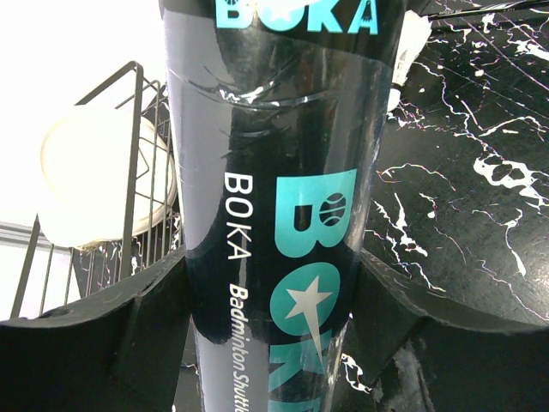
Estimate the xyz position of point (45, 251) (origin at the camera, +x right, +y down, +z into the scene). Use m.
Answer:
(-0.439, 0.080, 0.632)

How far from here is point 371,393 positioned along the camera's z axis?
0.105 m

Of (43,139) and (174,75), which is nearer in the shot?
(174,75)

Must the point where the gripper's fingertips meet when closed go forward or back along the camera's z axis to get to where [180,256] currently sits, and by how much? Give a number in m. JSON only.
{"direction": "back", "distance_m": 0.026}

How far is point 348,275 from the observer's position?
0.110m

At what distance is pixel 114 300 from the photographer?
3.23 inches

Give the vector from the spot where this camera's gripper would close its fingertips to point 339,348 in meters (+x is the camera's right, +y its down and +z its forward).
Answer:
(0.027, 0.035, -0.019)

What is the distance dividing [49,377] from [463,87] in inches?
13.93

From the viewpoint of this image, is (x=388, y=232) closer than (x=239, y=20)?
No

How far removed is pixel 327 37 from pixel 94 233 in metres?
0.401

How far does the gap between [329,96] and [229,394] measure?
110mm

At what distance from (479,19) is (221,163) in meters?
0.348

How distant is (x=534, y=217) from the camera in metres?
0.248

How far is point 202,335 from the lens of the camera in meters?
0.120

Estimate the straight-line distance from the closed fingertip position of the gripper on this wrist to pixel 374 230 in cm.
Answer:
19.1

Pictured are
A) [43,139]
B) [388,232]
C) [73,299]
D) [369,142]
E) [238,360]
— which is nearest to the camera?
[369,142]

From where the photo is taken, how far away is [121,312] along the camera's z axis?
0.242 feet

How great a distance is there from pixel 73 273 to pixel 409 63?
635 millimetres

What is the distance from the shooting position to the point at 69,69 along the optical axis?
1.671 ft

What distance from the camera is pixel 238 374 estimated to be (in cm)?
11.8

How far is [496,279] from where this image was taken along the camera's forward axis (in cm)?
25.2

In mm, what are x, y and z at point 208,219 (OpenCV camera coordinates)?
(-19, 3, 94)

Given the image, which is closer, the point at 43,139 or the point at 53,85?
the point at 43,139

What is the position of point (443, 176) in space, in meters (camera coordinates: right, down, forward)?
(0.148, -0.029, 0.293)

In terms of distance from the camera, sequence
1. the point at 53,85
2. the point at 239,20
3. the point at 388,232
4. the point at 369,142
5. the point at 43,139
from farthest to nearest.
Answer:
1. the point at 53,85
2. the point at 43,139
3. the point at 388,232
4. the point at 369,142
5. the point at 239,20

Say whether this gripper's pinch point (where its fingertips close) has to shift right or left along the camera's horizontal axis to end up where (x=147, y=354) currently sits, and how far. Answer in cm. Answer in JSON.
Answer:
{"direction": "left", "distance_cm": 3.1}

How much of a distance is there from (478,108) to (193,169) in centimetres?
29.4
